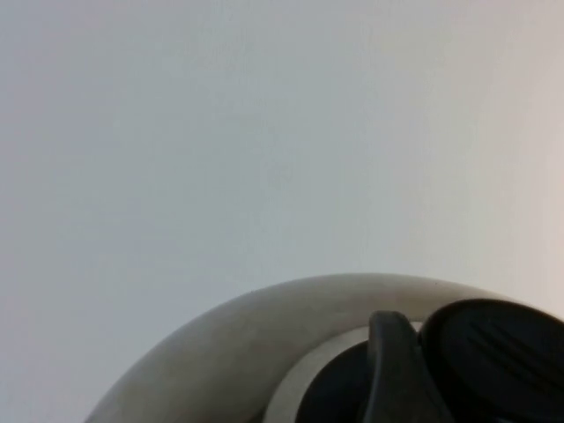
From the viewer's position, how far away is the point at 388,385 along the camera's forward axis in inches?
3.22

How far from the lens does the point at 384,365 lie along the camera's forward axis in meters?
0.09

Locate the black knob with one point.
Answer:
(493, 352)
